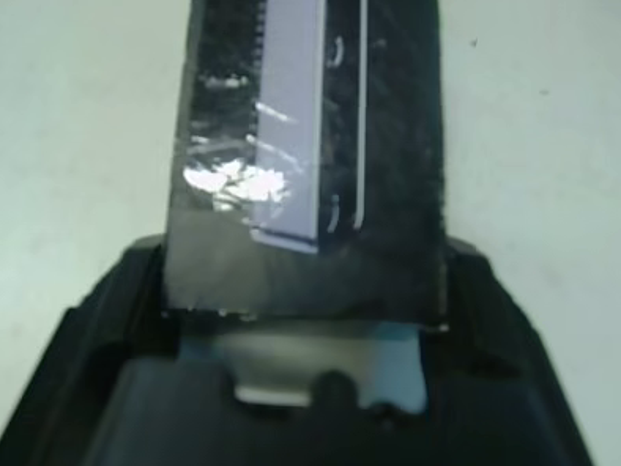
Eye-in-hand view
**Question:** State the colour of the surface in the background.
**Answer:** The background surface is a pale, whitish colour.

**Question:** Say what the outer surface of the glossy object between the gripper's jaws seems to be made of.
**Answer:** It seems to be covered in glossy plastic or a shiny coated material.

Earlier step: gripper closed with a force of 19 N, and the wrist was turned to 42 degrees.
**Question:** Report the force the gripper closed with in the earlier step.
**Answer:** 19 N

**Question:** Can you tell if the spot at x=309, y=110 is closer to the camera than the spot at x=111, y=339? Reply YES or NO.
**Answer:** NO

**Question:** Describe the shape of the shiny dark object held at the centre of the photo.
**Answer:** Flat-faced and rectangular

